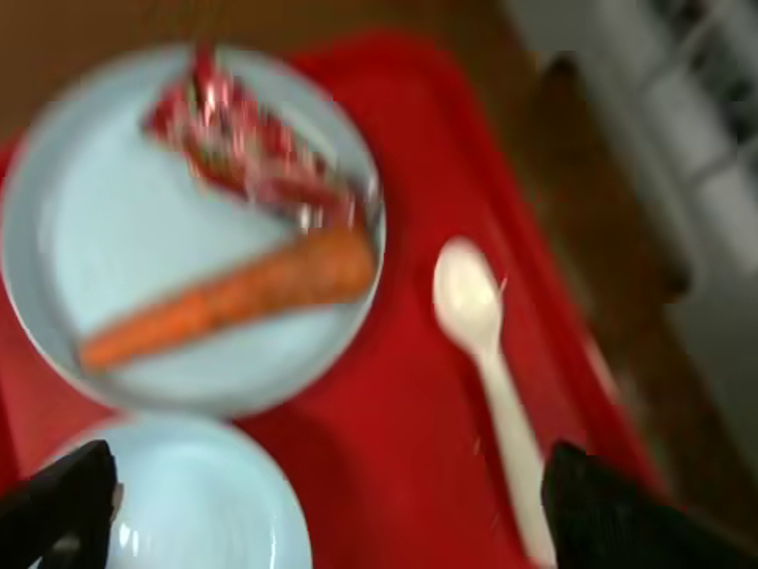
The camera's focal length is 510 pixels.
[request] What would it take, sideways and vertically, for the arm to point at the wrapper seen at (248, 143) in mm? No need to be exact. Number only. Use signs: + is right and up.
[reply] [-43, 23]
[request] What is the distance that the fingertips are from the carrot seen at (229, 297) in mm? No need to be exact. Number only.
[reply] 142
[request] Along the approach direction, how far is the wrapper seen at (248, 143) past the fingertips in mm? No need to be exact. Number only.
[reply] 195
